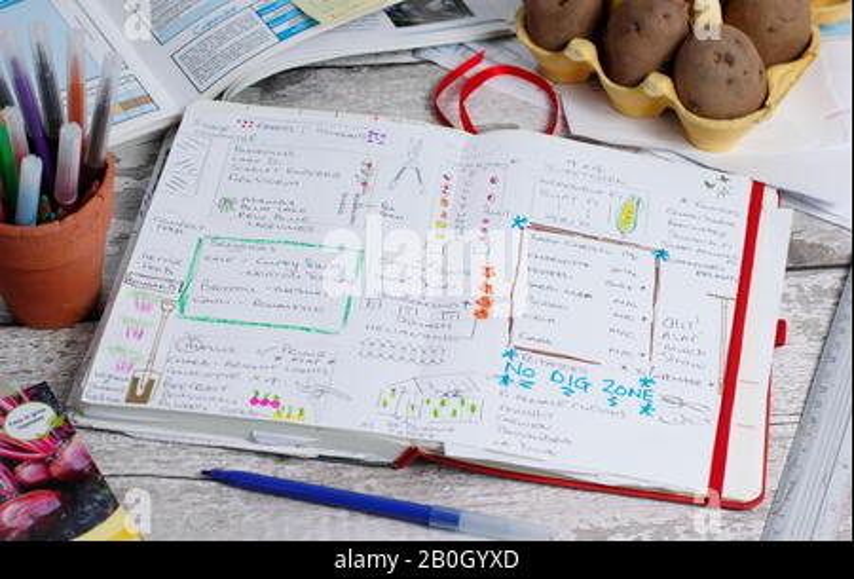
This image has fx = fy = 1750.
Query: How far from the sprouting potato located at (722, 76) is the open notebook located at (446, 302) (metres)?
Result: 0.174 m
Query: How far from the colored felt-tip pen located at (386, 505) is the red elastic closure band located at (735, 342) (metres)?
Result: 0.170 m
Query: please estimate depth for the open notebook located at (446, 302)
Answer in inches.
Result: 29.6 in
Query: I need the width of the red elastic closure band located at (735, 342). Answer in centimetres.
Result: 0.5 cm
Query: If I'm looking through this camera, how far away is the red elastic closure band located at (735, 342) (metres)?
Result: 0.753 m
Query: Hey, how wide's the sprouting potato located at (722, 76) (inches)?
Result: 1.7 in
